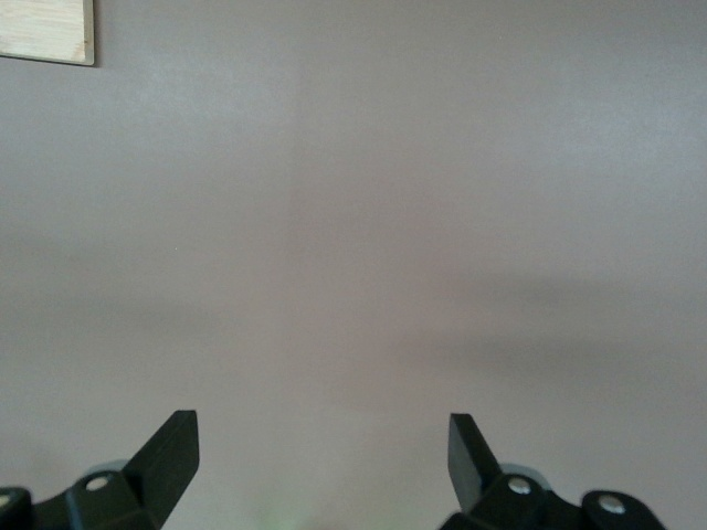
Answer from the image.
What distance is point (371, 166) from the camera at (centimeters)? About 50.2cm
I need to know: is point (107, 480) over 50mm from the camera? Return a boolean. True
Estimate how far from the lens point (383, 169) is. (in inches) About 19.8in
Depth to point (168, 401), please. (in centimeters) About 58.4cm
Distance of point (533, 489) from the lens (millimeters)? About 101mm
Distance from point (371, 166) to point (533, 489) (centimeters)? About 43.7cm
